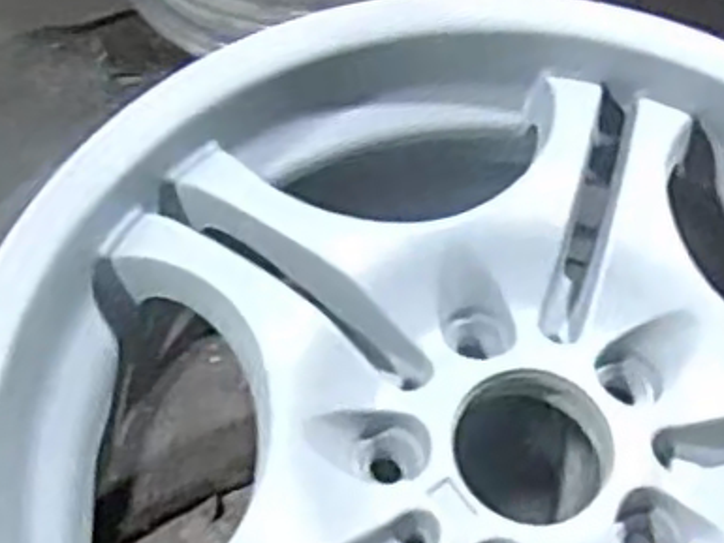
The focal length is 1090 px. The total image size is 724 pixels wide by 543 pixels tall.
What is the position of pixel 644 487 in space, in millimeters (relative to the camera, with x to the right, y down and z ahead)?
(119, 90, 455)

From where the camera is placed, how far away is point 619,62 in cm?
55.9

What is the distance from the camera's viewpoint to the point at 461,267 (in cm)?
50.1

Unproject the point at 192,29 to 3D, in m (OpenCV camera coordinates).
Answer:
(-0.166, -0.242, 1.089)

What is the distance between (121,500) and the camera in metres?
0.821

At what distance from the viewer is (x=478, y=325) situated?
51.1cm

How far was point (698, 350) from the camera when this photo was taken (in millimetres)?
481

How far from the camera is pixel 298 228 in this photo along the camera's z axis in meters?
0.501

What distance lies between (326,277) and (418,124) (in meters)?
0.125

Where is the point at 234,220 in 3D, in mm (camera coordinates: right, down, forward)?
(-59, -24, 514)

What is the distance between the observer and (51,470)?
1.532 feet

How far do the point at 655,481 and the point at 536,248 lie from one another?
0.117 m

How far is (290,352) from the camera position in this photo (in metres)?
0.459

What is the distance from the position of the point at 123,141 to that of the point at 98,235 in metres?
0.044

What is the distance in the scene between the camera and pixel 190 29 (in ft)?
3.577
